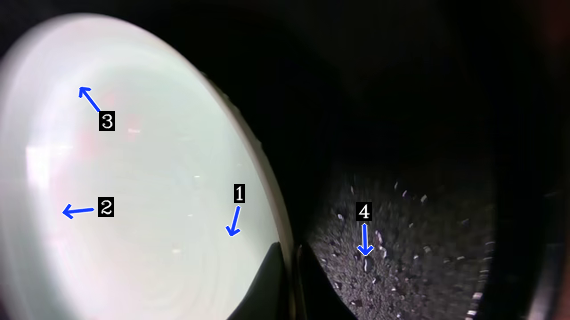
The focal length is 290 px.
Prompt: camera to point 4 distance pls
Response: 13.5cm.

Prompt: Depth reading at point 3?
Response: 15.1cm.

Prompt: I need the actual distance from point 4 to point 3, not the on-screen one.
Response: 16.7cm.

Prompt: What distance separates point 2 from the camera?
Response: 16.6cm.

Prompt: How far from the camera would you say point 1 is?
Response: 14.6cm.

